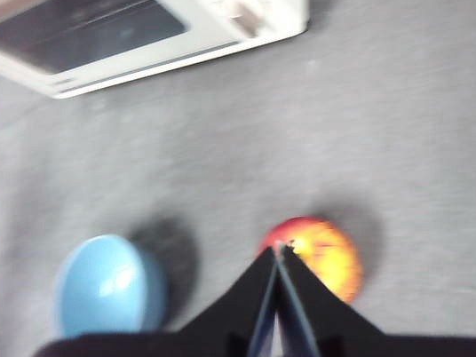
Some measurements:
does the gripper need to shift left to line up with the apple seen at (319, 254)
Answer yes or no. no
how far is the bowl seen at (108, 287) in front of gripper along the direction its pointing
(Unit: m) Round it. approximately 0.25 m
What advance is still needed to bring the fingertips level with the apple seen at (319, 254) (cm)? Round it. approximately 12 cm
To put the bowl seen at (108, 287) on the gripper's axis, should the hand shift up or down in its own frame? down
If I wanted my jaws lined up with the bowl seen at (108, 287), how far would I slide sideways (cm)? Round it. 18 cm to the left
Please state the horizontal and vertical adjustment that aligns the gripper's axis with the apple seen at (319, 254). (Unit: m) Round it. 0.03 m to the right / 0.08 m down
